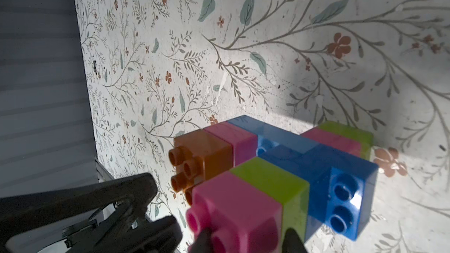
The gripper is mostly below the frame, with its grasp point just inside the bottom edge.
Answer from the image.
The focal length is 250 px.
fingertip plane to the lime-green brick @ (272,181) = 0.018 m
